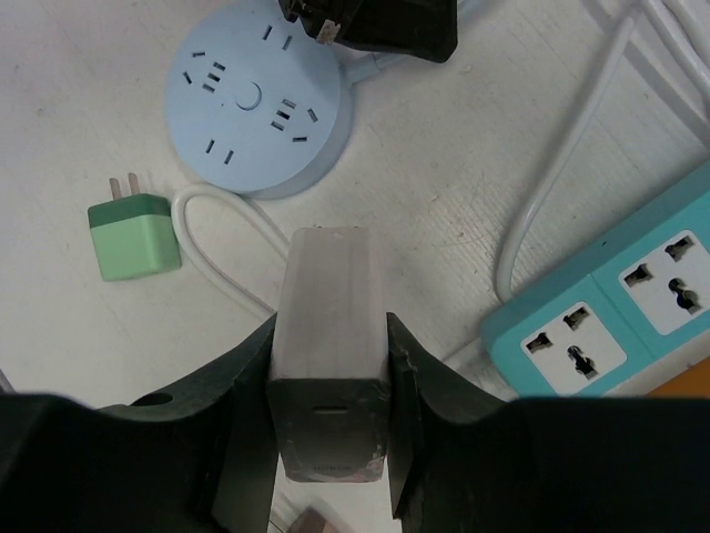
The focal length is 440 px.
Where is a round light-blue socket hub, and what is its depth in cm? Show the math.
Location: (254, 97)
Edges: (182, 44), (325, 159)
Size in pixels = √((325 − 182)² + (159 − 44)²) = 184 px
Real size ≈ 10.2 cm
Depth = focal length × real size ÷ size in pixels = 440 × 10.2 ÷ 184 = 24.4 cm
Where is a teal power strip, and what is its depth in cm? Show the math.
Location: (617, 297)
Edges: (589, 245), (667, 357)
Size in pixels = √((667 − 589)² + (357 − 245)²) = 136 px
Real size ≈ 5.8 cm
Depth = focal length × real size ÷ size in pixels = 440 × 5.8 ÷ 136 = 18.8 cm
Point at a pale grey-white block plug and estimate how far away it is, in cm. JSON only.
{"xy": [331, 283], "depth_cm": 11.7}
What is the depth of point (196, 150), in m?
0.23
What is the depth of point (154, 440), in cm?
4.7
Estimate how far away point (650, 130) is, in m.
0.22
